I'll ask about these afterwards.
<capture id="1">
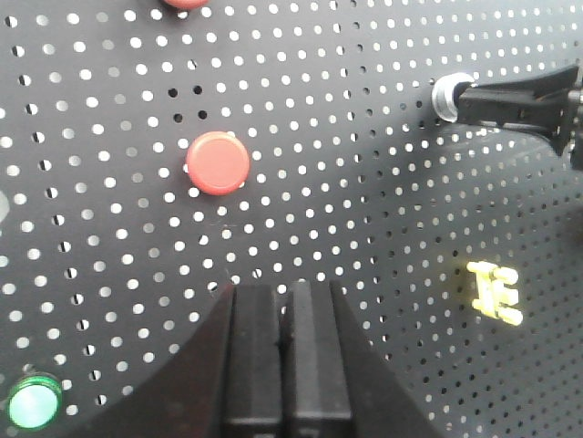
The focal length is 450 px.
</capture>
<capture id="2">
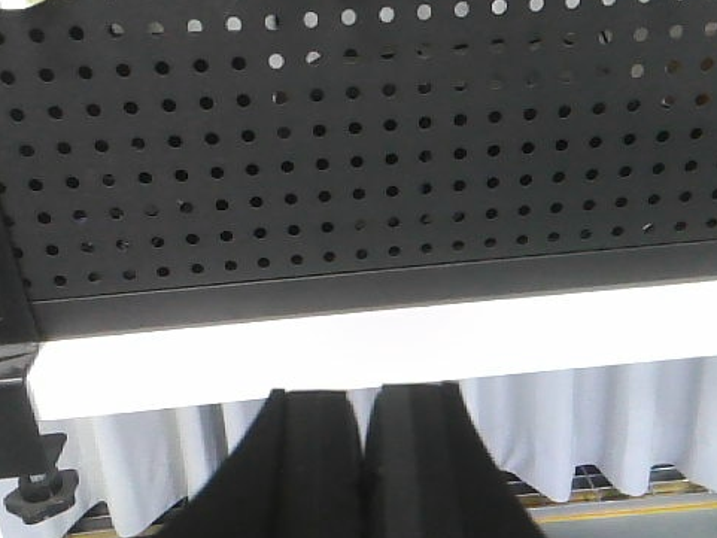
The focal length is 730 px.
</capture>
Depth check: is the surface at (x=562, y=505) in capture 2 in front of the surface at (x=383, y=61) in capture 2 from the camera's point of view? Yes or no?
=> no
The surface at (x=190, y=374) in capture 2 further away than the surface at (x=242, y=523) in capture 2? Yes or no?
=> yes
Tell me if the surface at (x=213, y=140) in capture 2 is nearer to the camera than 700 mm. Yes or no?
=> yes
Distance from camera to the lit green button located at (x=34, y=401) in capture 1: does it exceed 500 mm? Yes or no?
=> no
